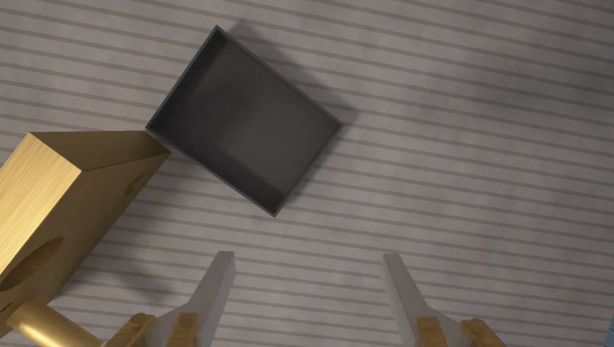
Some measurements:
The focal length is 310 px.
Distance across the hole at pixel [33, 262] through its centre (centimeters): 4.3
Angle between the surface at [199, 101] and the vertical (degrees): 90
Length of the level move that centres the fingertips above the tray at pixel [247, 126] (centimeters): 7.7
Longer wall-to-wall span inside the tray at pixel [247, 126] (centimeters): 13.6
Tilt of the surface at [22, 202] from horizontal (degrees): 0
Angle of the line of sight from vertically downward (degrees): 9
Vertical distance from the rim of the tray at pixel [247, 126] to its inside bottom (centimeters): 2.5
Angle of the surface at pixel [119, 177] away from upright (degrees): 0
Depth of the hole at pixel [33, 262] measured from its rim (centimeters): 1.0
